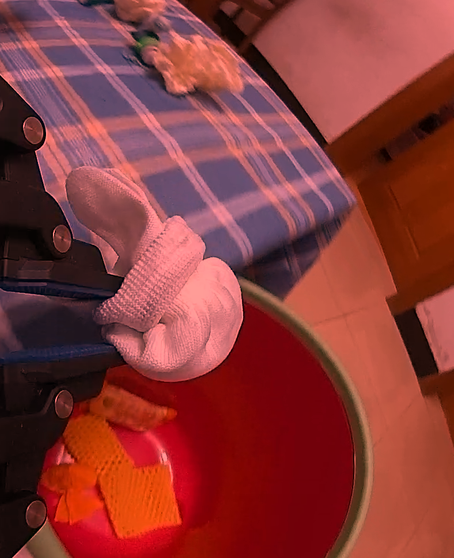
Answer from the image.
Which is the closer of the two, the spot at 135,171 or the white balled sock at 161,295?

The white balled sock at 161,295

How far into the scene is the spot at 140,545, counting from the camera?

290 mm

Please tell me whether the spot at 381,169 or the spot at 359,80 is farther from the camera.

The spot at 381,169

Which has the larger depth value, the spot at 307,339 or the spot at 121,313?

The spot at 307,339

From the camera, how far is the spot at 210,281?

121 mm

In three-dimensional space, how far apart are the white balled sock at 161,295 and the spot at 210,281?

21 mm

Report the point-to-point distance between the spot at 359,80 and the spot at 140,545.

2080 mm

